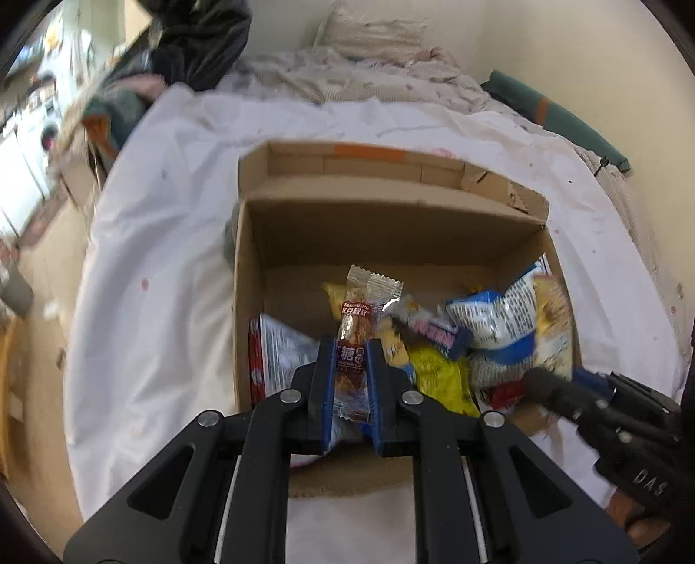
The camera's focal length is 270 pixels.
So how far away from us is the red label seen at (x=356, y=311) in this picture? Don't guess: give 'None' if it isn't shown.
5.2 in.
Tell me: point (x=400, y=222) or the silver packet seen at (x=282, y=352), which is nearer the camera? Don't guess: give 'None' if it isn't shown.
The silver packet seen at (x=282, y=352).
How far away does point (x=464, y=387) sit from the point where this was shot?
7.6 in.
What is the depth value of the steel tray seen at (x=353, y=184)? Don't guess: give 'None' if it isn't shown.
None
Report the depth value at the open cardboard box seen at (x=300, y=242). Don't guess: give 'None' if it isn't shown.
8.5 in.
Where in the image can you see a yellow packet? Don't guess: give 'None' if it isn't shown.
(x=439, y=377)
